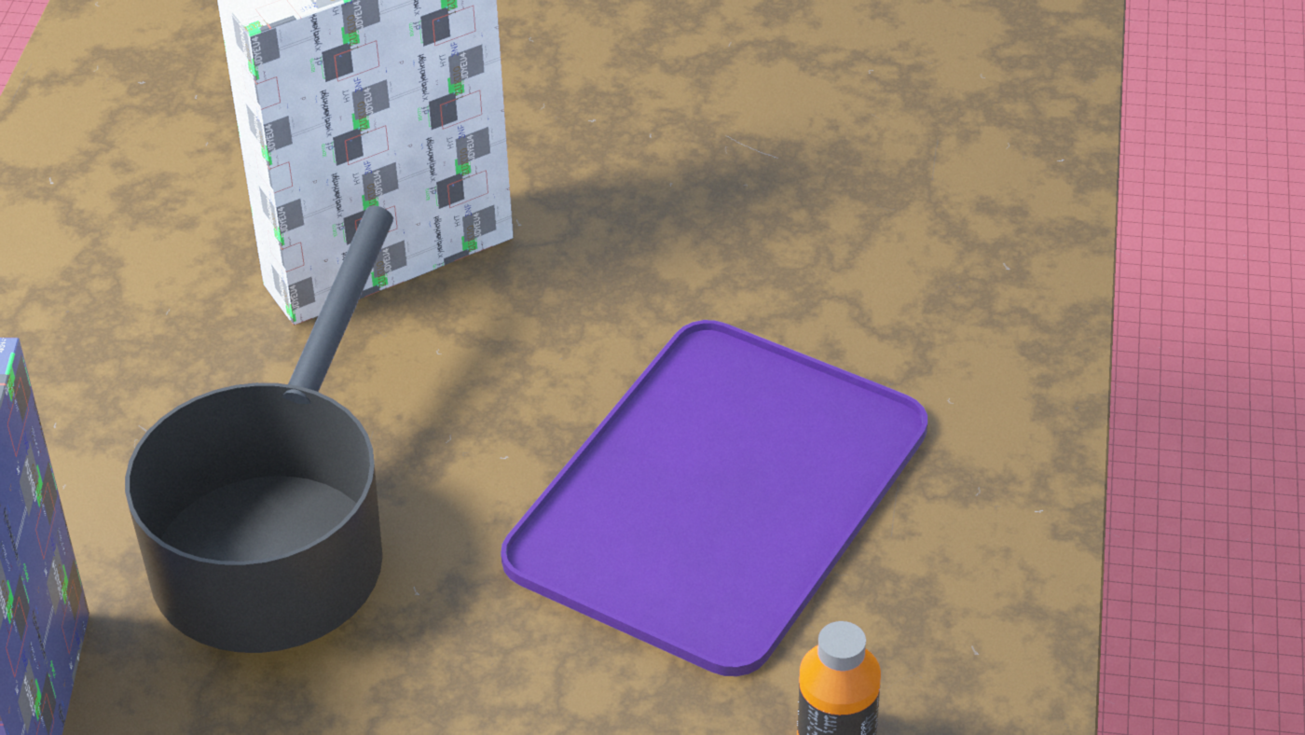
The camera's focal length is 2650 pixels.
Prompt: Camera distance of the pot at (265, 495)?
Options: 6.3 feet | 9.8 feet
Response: 6.3 feet

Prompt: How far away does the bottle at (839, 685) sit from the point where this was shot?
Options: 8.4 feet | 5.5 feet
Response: 5.5 feet

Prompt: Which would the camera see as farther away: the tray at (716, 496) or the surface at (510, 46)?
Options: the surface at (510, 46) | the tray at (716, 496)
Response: the surface at (510, 46)

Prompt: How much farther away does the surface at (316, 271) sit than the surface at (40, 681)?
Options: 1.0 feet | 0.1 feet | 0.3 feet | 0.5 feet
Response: 1.0 feet

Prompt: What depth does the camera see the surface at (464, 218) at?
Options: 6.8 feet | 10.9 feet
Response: 6.8 feet

